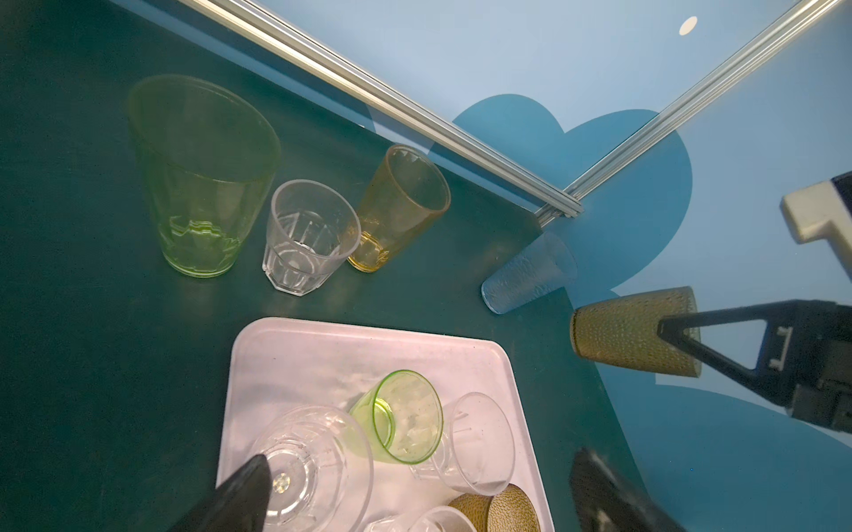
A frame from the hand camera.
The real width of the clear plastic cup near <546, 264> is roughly 7.2 cm.
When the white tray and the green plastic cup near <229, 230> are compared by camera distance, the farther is the white tray.
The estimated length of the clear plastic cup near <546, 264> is 14.9 cm.
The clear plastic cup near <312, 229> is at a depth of 30.6 cm.
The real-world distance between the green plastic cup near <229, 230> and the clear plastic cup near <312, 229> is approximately 8.8 cm.
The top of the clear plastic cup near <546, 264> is 13.4 cm above the table.
